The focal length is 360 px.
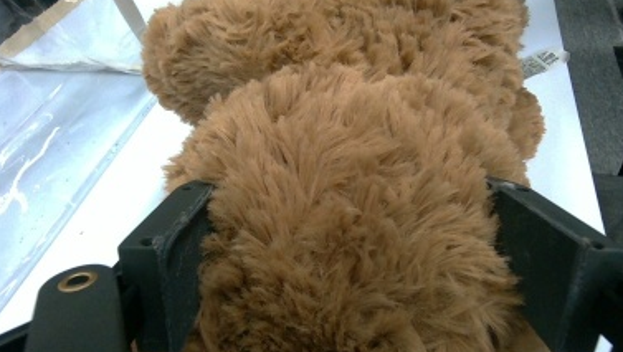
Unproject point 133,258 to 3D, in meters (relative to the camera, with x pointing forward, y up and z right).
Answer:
(0.064, -0.015, -0.032)

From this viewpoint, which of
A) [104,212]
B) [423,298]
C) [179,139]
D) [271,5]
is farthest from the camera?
[179,139]

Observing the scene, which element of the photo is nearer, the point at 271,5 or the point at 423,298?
the point at 423,298

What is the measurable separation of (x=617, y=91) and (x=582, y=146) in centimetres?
115.8

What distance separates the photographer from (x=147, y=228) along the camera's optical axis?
6.9 centimetres

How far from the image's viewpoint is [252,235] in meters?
0.084

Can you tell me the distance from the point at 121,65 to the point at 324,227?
0.313 metres

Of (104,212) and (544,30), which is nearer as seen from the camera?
(104,212)

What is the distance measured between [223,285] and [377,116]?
0.055 m

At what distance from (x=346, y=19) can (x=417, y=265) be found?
0.095 meters

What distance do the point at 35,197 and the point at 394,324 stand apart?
269mm

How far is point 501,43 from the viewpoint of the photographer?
13.8cm

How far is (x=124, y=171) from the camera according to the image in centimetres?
25.2

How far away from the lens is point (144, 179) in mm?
244

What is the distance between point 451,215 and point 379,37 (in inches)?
2.98

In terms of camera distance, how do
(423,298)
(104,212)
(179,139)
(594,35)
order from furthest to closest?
(594,35)
(179,139)
(104,212)
(423,298)

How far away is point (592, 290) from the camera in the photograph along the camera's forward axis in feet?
0.214

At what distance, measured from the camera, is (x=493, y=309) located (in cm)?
8.0

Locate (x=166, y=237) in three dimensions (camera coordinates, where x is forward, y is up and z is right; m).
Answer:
(0.066, -0.011, -0.027)

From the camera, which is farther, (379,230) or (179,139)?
(179,139)

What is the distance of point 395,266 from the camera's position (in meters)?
0.081

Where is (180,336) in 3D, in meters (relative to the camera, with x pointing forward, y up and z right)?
(0.073, -0.032, -0.026)

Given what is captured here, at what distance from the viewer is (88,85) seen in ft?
1.047
